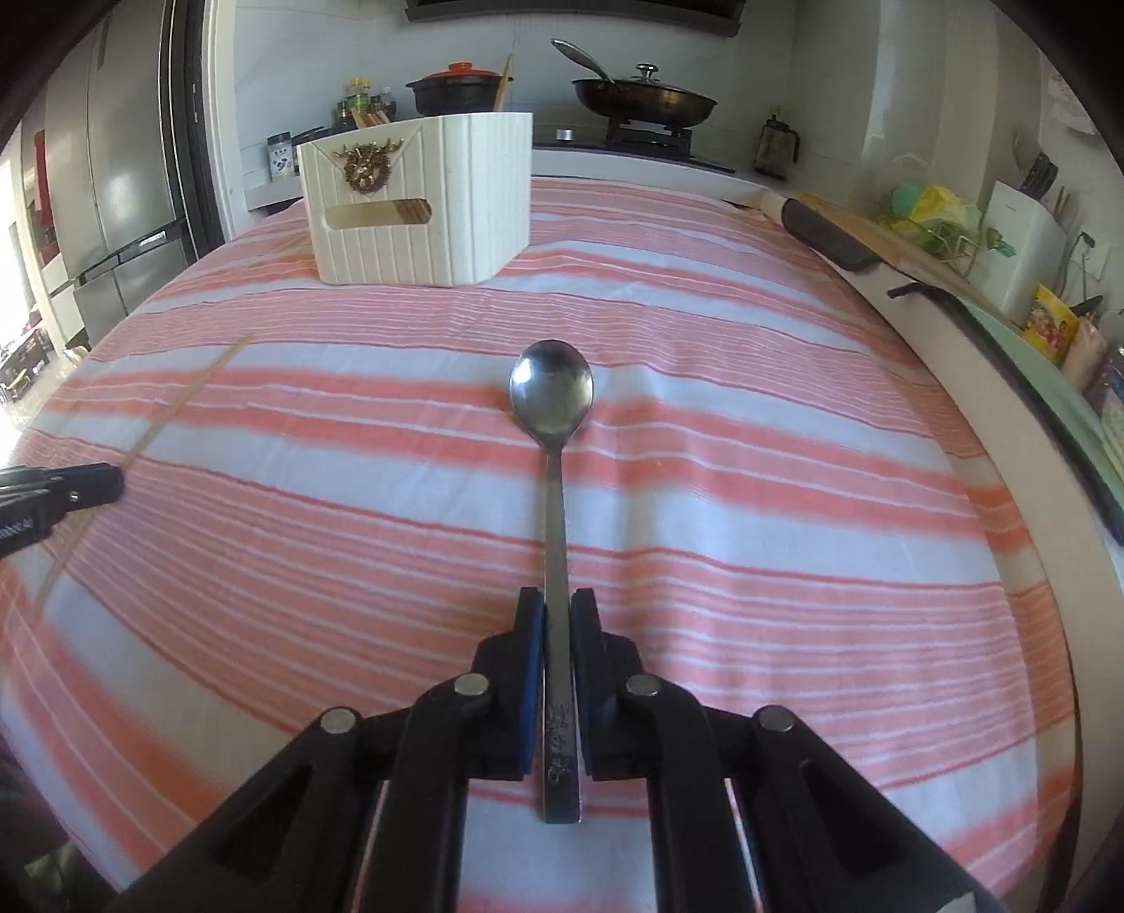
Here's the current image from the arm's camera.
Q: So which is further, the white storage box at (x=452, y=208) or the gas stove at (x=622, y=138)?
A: The gas stove.
